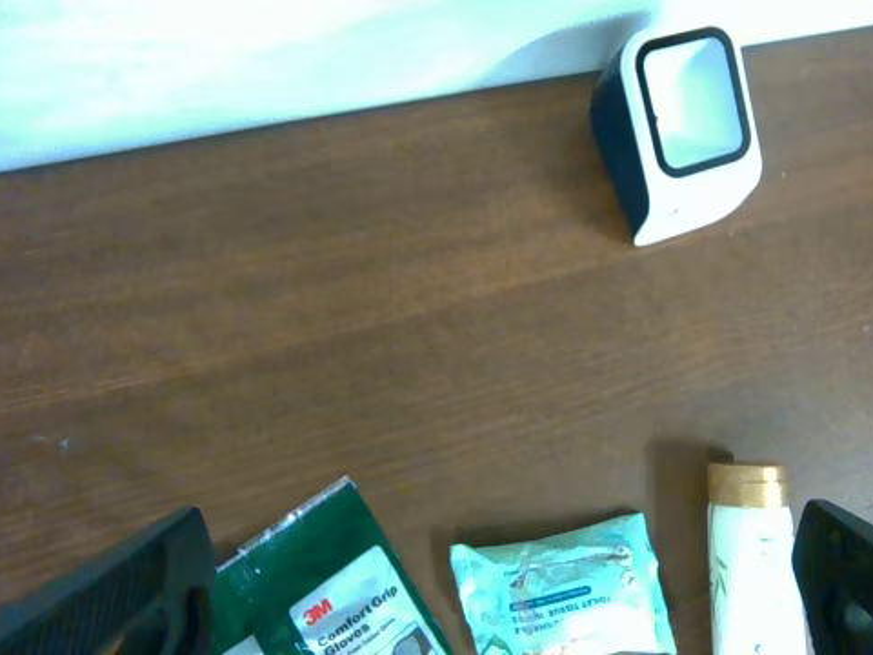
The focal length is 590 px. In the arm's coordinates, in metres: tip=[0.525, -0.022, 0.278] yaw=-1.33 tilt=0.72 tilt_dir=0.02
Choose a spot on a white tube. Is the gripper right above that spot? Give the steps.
White tube: pixel (757, 610)
Going straight down, the gripper lands at: (421, 489)
Gap right in the picture ~ 0.202 m
Gap up in the picture ~ -0.070 m
Picture right, in the arm's axes = (cos(yaw), sin(yaw)) = (cos(-1.33), sin(-1.33)) = (0.238, -0.971)
Picture up, in the arm's axes = (-sin(yaw), cos(yaw)) = (0.971, 0.238)
Move = gap right * picture right + gap up * picture up = 0.202 * (0.238, -0.971) + (-0.070) * (0.971, 0.238) = (-0.020, -0.213) m
New position = tip + move = (0.525, -0.022) + (-0.020, -0.213) = (0.505, -0.235) m
Length of the move = sqrt((-0.020)**2 + (-0.213)**2) = 0.214 m
Lined up (within 0.02 m)? 0.214 >= 0.02, so no
